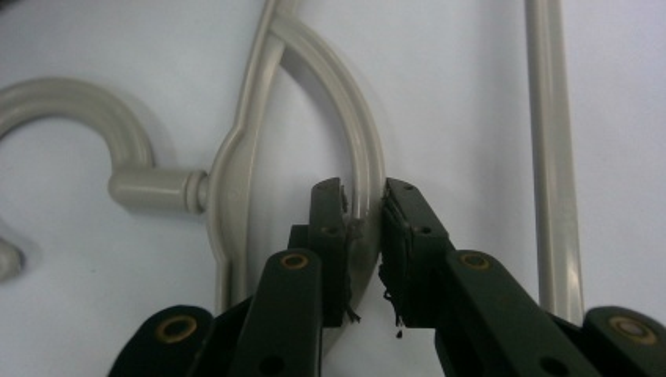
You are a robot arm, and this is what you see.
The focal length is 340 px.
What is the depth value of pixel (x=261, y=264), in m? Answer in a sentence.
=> The distance between the lens and pixel (x=261, y=264) is 0.093 meters.
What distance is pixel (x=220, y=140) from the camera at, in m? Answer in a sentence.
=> The distance from the camera to pixel (x=220, y=140) is 0.112 meters.
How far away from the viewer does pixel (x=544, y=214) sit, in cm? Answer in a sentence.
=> The depth of pixel (x=544, y=214) is 9.4 centimeters.
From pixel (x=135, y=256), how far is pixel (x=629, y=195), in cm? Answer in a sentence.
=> Pixel (x=135, y=256) and pixel (x=629, y=195) are 17.1 centimeters apart.
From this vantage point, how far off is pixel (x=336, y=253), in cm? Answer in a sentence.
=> In this image, the depth of pixel (x=336, y=253) is roughly 7.2 centimeters.
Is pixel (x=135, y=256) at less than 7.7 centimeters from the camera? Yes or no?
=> no
